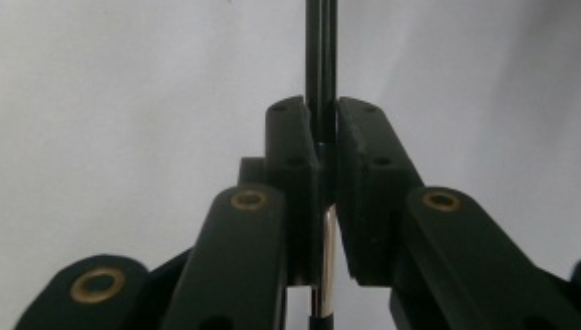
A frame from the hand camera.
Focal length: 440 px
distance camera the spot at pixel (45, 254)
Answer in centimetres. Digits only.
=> 15.7
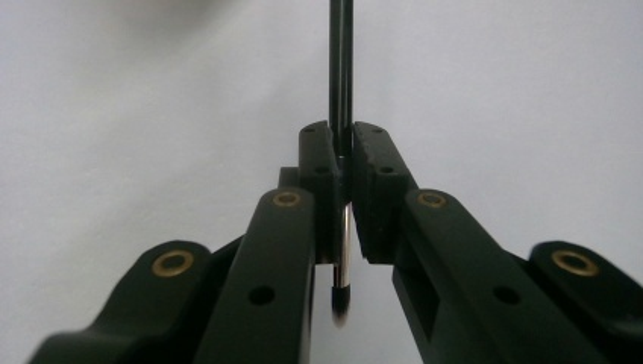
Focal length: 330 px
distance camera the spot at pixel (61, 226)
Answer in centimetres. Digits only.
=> 13.9
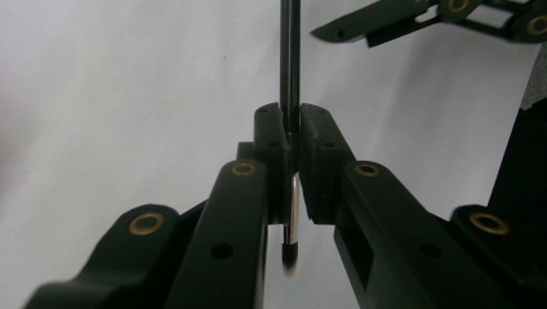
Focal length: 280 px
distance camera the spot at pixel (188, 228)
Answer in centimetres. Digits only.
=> 7.1
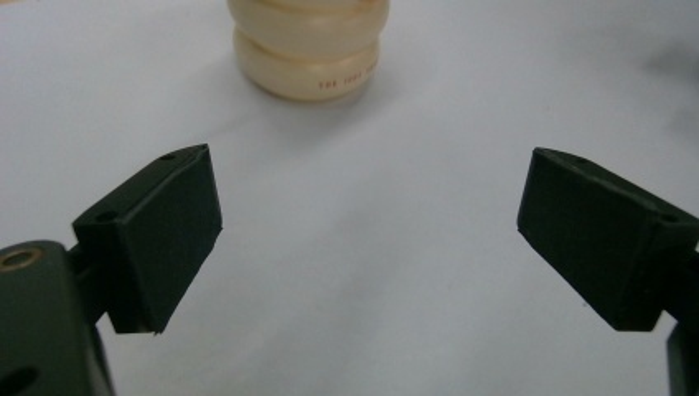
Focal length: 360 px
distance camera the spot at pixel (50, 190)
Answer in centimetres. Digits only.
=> 18.8
